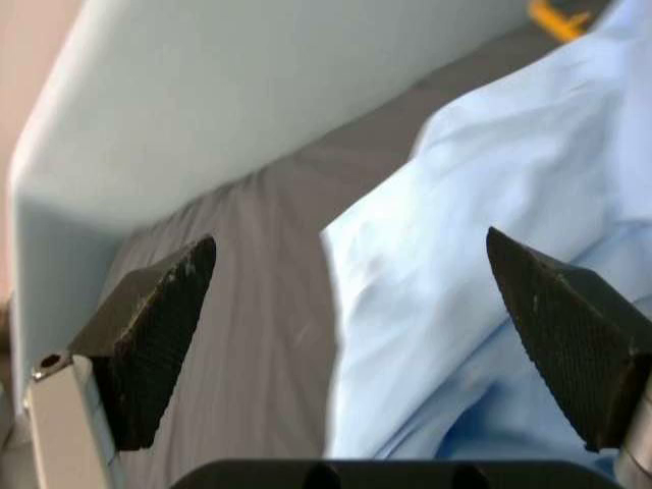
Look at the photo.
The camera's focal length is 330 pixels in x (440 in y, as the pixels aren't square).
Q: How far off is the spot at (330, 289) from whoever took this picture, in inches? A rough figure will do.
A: The depth is 18 inches.
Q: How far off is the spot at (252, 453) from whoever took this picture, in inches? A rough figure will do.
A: The depth is 19 inches.
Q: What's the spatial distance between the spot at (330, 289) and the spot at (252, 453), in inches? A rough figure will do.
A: About 9 inches, straight-line.
